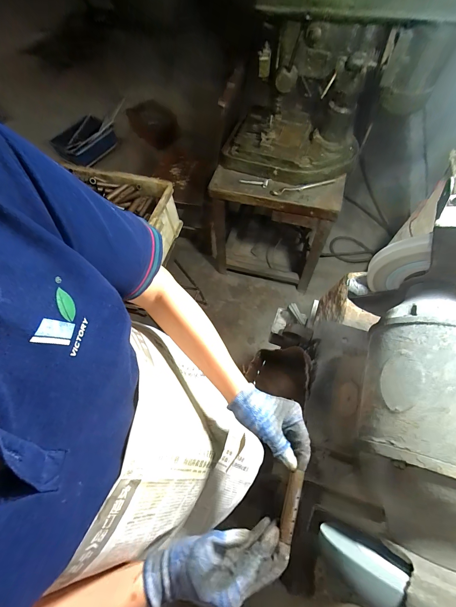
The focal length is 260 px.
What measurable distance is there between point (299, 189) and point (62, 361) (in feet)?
3.519

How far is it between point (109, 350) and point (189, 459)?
20.0 cm

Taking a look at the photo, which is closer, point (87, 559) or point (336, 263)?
point (87, 559)

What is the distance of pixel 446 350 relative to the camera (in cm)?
32.0

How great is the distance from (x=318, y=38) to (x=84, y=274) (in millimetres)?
1042

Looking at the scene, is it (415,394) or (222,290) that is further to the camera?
(222,290)

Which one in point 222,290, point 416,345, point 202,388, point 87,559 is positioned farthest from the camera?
point 222,290

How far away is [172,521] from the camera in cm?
34.7

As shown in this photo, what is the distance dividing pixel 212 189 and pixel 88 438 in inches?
40.33

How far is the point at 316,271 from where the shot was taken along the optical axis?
1748 mm

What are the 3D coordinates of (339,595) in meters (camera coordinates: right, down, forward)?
(0.220, 0.576, 0.518)

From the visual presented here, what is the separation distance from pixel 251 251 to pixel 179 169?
2.071ft

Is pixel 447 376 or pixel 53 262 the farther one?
pixel 447 376

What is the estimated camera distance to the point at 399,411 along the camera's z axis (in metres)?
0.317

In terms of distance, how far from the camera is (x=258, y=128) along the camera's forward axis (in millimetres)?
1155

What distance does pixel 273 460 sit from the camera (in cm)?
62.9

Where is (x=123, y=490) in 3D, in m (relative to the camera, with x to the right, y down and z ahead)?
(-0.101, 0.181, 0.254)

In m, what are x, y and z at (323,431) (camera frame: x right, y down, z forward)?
(0.186, 0.250, 0.513)

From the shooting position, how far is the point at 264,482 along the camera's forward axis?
61.6 centimetres

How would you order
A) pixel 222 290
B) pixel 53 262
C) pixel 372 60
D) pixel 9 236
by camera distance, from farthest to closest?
1. pixel 222 290
2. pixel 372 60
3. pixel 53 262
4. pixel 9 236

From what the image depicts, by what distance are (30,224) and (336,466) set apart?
0.606m

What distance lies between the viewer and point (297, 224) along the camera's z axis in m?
1.143

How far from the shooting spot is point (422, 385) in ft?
1.037
